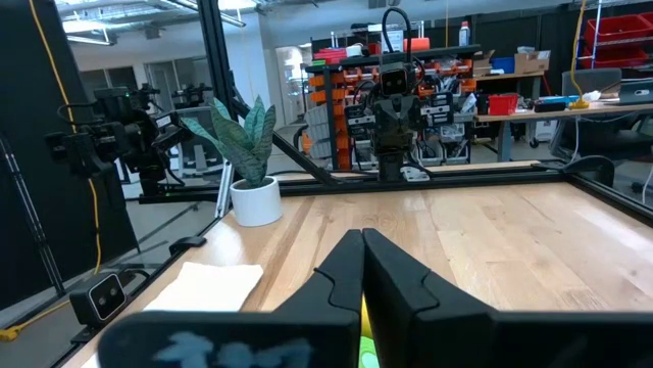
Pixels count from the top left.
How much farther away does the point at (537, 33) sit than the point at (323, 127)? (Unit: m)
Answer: 0.52 m.
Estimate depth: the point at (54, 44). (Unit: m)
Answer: 2.05 m.
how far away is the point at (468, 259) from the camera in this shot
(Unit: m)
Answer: 0.44 m.
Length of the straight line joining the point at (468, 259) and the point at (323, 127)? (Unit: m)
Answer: 2.48 m.
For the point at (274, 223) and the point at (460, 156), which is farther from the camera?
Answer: The point at (460, 156).
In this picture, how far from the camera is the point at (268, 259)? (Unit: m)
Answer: 0.50 m.
